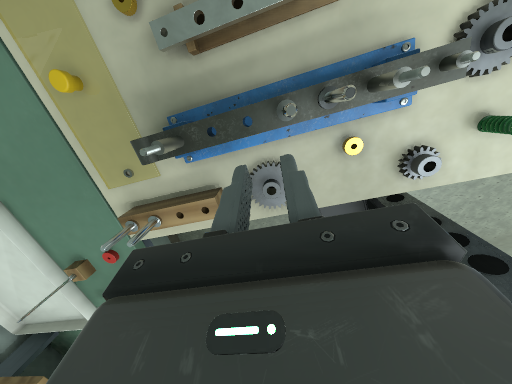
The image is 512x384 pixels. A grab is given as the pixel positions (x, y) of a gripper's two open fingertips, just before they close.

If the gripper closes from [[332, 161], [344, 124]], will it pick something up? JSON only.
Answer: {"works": false, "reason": "slips"}

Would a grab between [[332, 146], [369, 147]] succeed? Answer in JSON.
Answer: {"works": true}

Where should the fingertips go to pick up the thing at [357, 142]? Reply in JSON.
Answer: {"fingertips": [[342, 159], [360, 130]]}

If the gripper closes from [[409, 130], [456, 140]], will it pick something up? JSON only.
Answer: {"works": false, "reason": "misses"}

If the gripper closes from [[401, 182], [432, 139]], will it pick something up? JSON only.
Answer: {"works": true}

